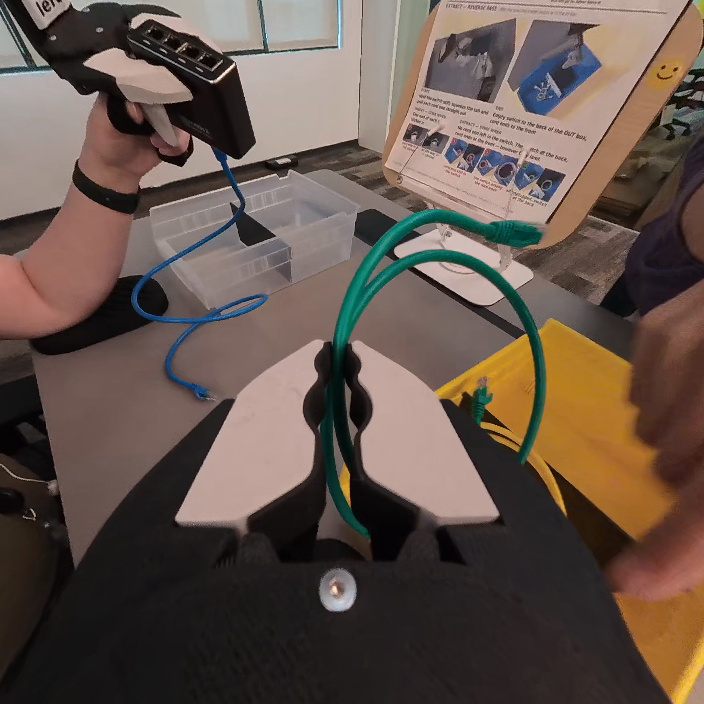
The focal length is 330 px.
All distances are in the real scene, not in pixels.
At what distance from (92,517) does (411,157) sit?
62.3cm

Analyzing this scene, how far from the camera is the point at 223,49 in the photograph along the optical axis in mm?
2443

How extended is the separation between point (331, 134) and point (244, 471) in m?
3.871

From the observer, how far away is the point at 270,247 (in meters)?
0.484

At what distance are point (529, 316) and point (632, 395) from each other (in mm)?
69

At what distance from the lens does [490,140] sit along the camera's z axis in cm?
44.8

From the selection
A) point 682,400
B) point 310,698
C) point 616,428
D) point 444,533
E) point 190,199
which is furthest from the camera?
point 190,199

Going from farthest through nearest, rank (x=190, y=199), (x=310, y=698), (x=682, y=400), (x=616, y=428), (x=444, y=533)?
(x=190, y=199) > (x=616, y=428) > (x=682, y=400) > (x=444, y=533) > (x=310, y=698)

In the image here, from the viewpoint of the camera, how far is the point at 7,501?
32.8 centimetres

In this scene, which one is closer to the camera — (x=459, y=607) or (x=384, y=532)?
(x=459, y=607)

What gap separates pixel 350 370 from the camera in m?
0.124

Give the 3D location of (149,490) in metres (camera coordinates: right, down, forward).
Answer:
(-0.044, 0.030, 0.067)

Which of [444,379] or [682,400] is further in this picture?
[444,379]

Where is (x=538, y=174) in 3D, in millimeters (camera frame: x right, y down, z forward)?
(227, -217, 414)

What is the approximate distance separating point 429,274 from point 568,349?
11.36 inches

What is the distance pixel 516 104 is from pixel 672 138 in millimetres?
5093

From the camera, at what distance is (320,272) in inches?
23.73

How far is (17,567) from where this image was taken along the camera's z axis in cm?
32.0

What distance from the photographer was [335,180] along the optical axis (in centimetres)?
89.6

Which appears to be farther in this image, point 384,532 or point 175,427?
point 175,427

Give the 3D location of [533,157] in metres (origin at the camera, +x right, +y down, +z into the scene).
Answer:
(0.222, -0.238, 0.417)

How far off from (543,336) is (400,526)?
1.241ft

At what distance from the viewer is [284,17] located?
2.587 metres
